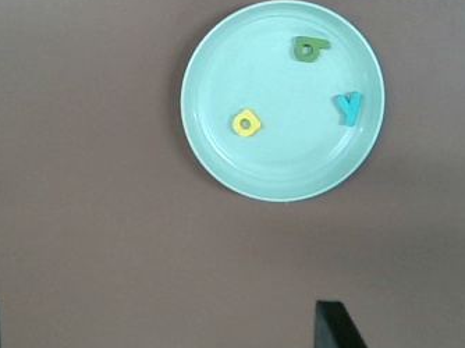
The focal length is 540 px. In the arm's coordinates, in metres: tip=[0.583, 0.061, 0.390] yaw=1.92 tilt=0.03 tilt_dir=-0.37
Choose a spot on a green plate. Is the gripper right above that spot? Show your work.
Green plate: pixel (223, 45)
Spot straight below the gripper: (189, 124)
Error right in the picture: about 0.033 m
Error up in the picture: about 0.077 m
Picture right, in the arm's axes = (cos(yaw), sin(yaw)) = (cos(1.92), sin(1.92)) = (-0.342, 0.940)
Picture up, in the arm's axes = (-sin(yaw), cos(yaw)) = (-0.940, -0.342)
Move = error right * picture right + error up * picture up = 0.033 * (-0.342, 0.940) + 0.077 * (-0.940, -0.342) = (-0.084, 0.005) m
New position = tip + move = (0.583, 0.061) + (-0.084, 0.005) = (0.499, 0.066) m
Length of the move = sqrt((-0.084)^2 + 0.005^2) = 0.084 m
Lined up (within 0.02 m)? 0.084 >= 0.02, so no
